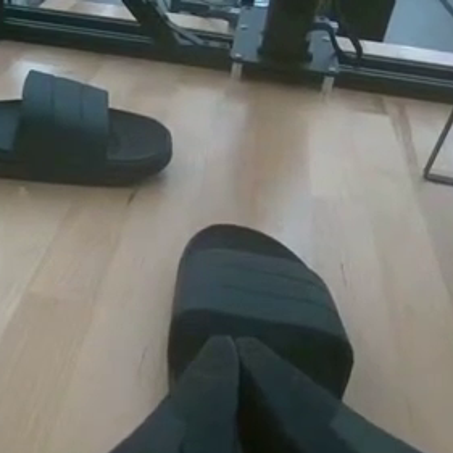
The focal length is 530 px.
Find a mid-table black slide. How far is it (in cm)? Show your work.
Location: (257, 299)
Endpoints: (173, 300), (339, 316)
Apparent size = sqrt((339 - 173)^2 + (316 - 300)^2) = 167 px
Actual size ≈ 8.3 cm
Depth = focal length * actual size / apparent size = 530 * 8.3 / 167 = 26.3 cm
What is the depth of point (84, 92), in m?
0.420
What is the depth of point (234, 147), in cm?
49.1
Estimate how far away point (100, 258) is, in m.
0.362
